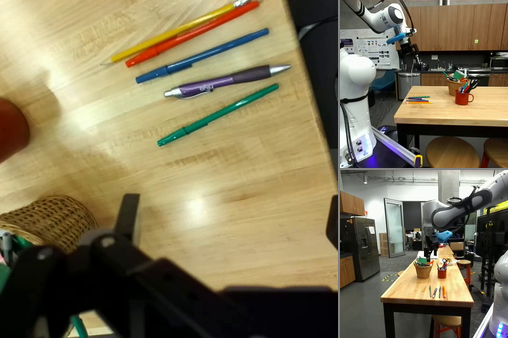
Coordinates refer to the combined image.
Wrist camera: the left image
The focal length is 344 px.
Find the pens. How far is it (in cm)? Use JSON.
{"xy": [221, 83], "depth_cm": 37.0}
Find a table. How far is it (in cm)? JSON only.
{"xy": [228, 188], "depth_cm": 43.6}
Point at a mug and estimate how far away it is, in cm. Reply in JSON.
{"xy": [4, 127], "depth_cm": 42.1}
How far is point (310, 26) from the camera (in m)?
0.747
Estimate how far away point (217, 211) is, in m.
0.454
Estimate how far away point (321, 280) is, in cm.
46.3
